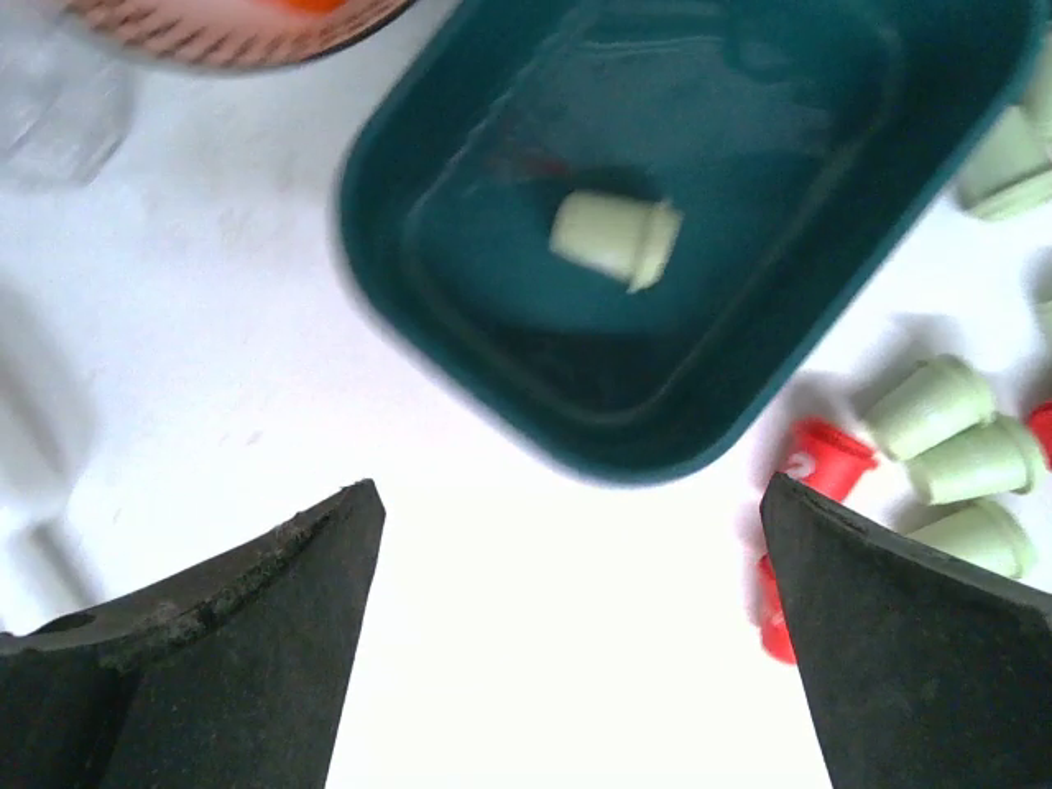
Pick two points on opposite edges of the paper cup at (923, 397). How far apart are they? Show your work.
Actual span ≈ 3.0 cm
Opposite edges: (912, 373), (944, 440)
Span in pixels = √((944 − 912)² + (440 − 373)²) = 74 px
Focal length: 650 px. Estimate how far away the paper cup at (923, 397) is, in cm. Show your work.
Distance = focal length × actual span ÷ span in pixels = 650 × 3.0 ÷ 74 = 26.4 cm
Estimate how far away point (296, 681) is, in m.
0.100
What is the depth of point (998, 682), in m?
0.070
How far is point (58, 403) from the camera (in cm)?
27.4
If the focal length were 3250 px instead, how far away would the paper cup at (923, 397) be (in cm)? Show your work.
Distance = focal length × actual span ÷ span in pixels = 3250 × 3.0 ÷ 74 = 131.8 cm
